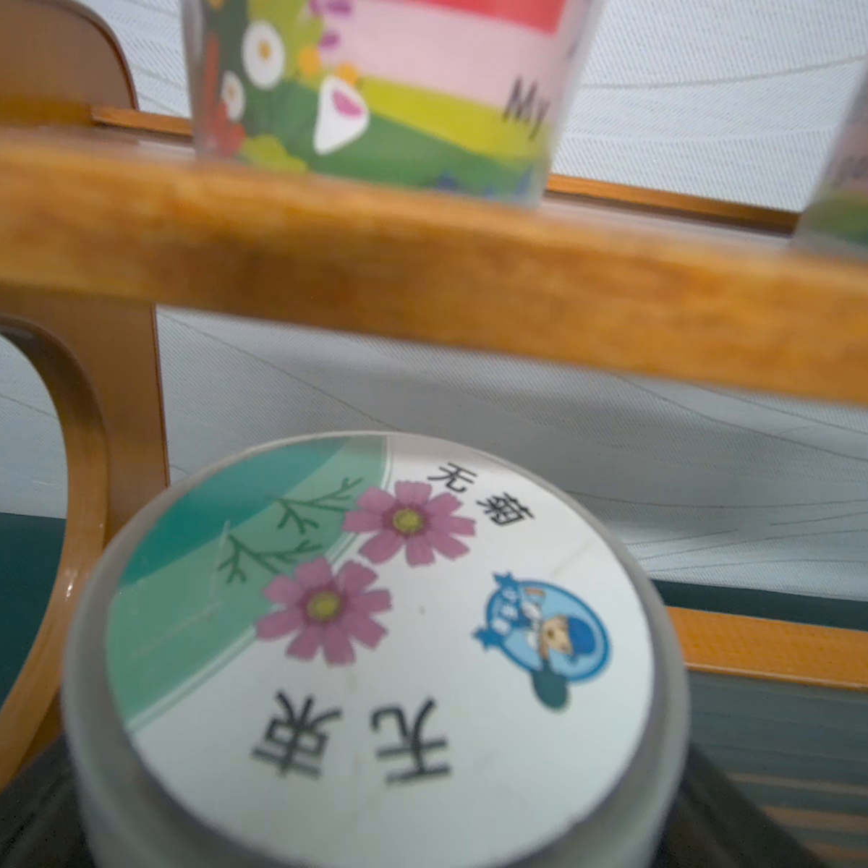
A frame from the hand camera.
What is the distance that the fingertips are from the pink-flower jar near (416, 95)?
The pink-flower jar near (416, 95) is located 94 millimeters from the end effector's fingertips.
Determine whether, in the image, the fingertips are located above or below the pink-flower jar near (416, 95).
In the image, the fingertips are below the pink-flower jar near (416, 95).
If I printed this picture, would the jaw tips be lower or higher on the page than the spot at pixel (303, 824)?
The jaw tips are higher in the picture.
